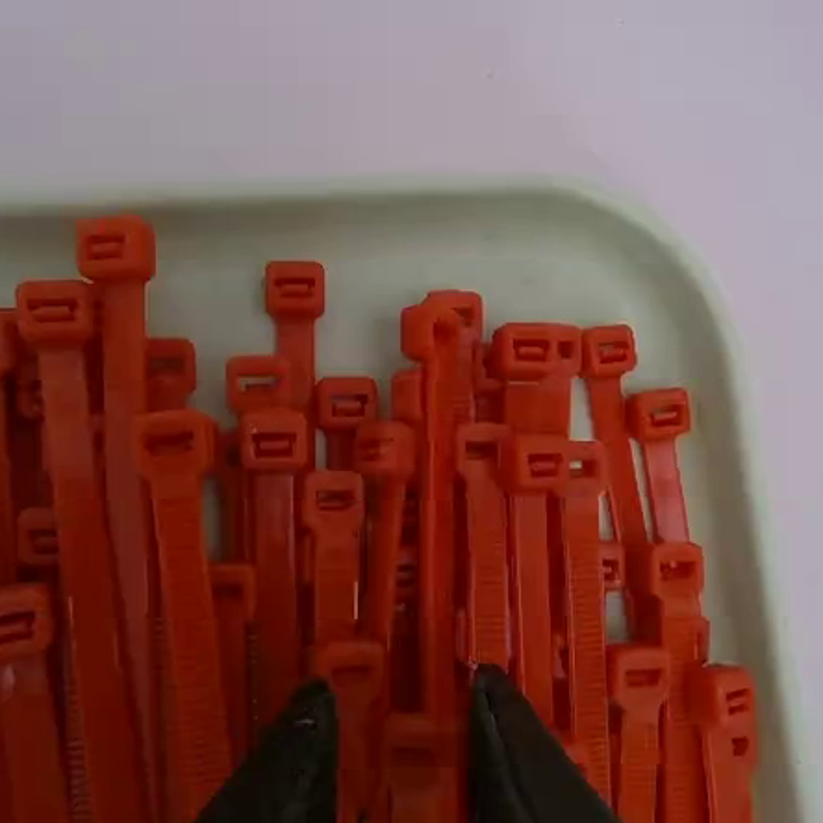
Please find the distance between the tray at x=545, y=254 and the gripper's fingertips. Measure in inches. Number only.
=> 3.0
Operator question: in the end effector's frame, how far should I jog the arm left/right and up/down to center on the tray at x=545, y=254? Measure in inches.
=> 0.9 to the right, then 1.9 up
